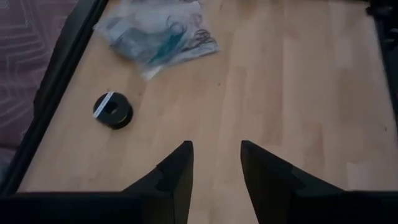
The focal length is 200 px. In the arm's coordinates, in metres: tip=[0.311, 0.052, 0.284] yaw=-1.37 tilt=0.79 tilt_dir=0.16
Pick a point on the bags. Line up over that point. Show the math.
Bags: at (155, 34)
Where the gripper would land: (200, 191)
Error right in the picture ≈ -0.105 m
Error up in the picture ≈ 0.339 m
Picture right, in the arm's axes = (cos(yaw), sin(yaw)) = (cos(-1.37), sin(-1.37)) = (0.199, -0.980)
Picture up, in the arm's axes = (-sin(yaw), cos(yaw)) = (0.980, 0.199)
Move = error right × picture right + error up × picture up = -0.105 × (0.199, -0.980) + 0.339 × (0.980, 0.199) = (0.311, 0.170) m
Goal = tip + move = (0.311, 0.052) + (0.311, 0.170) = (0.622, 0.222) m
Length of the move = √(0.311² + 0.170²) = 0.354 m
Lined up already (within 0.02 m)? 0.354 ≥ 0.02, so no
